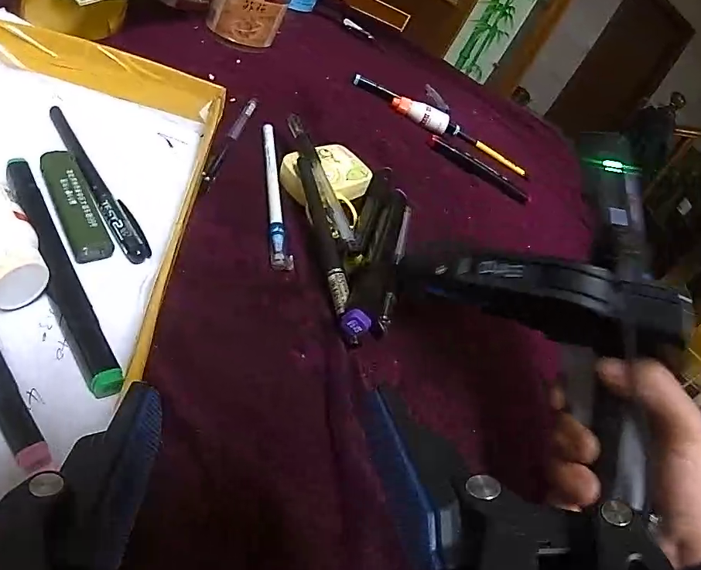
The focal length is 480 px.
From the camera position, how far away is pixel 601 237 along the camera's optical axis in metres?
0.210

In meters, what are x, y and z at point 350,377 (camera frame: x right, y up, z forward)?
(0.001, -0.049, 0.252)

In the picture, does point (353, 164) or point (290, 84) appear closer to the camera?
point (353, 164)

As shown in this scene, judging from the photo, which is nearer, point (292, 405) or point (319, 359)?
point (292, 405)

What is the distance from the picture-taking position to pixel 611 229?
206 mm

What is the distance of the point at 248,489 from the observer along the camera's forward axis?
0.184m

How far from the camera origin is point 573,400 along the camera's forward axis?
21.7cm

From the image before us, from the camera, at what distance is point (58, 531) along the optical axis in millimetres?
60

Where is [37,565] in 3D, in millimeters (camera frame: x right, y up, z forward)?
(-43, -43, 50)

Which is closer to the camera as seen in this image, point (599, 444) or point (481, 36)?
point (599, 444)

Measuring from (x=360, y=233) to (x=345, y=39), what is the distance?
48.7 cm

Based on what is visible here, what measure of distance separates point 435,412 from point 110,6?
0.426 metres

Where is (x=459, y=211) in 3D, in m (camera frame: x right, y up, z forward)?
(0.106, 0.069, 0.448)

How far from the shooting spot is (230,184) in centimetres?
30.7

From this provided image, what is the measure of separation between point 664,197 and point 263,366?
3.589 m

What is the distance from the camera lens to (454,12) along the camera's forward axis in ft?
4.019

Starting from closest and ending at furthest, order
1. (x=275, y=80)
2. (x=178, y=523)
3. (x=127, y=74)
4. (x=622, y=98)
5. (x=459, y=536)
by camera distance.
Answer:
(x=459, y=536), (x=178, y=523), (x=127, y=74), (x=275, y=80), (x=622, y=98)

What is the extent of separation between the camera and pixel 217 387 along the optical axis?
208 millimetres

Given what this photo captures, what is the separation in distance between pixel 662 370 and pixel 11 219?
290 millimetres

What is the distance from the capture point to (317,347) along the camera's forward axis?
0.254 m

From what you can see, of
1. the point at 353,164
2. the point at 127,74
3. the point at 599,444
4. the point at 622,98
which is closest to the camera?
the point at 599,444

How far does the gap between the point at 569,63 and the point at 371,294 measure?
4.771 m

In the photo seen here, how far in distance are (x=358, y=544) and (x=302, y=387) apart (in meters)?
0.083
